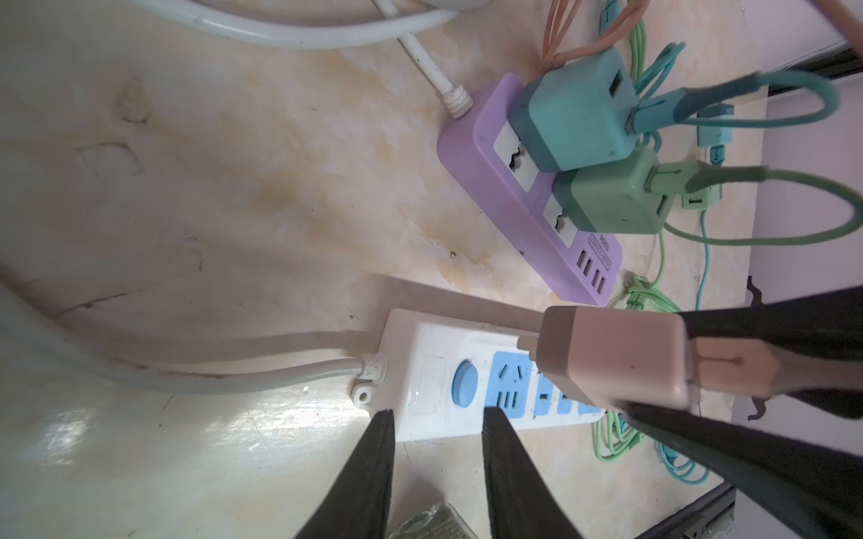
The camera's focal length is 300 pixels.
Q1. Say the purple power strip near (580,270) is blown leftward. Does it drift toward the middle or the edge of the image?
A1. the middle

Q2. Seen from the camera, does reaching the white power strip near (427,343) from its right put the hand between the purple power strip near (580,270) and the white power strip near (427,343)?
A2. yes

